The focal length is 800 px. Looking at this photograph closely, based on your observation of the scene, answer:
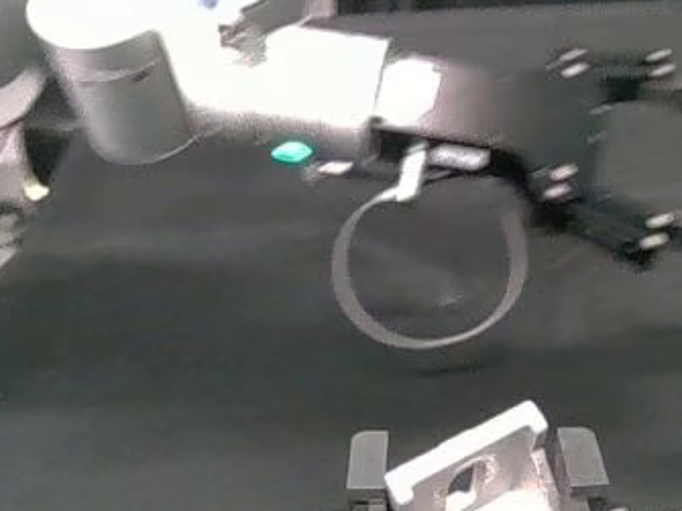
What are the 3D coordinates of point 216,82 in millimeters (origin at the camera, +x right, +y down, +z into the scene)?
(-51, -72, 334)

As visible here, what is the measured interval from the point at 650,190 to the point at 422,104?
0.218 metres

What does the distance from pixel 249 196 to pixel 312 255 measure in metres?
0.074

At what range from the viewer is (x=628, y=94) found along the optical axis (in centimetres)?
35.0

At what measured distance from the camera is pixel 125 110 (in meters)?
0.348

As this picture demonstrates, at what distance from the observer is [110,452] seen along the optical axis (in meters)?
0.357

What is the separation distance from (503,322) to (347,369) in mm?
82

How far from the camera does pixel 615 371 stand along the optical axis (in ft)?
1.210

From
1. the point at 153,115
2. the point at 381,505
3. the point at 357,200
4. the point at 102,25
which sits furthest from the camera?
the point at 357,200

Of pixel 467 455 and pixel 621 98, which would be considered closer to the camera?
pixel 467 455

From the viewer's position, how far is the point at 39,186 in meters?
1.742

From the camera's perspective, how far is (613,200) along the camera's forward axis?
31.1cm

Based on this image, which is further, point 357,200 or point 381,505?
point 357,200

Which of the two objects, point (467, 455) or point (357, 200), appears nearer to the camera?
point (467, 455)

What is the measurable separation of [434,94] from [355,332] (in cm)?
12.9

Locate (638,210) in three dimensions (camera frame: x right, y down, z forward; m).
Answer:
(0.118, -0.017, 0.308)

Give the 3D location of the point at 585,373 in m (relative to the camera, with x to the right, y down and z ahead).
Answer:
(0.113, 0.055, 0.369)

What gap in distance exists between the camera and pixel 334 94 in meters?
0.328

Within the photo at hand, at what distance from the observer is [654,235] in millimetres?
302

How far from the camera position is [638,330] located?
1.272ft

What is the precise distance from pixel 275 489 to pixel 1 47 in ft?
0.761

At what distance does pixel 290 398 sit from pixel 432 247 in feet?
0.413

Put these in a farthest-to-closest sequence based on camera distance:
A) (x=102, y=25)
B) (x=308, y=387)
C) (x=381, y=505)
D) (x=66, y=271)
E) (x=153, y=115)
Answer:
(x=66, y=271) > (x=308, y=387) > (x=153, y=115) > (x=102, y=25) > (x=381, y=505)
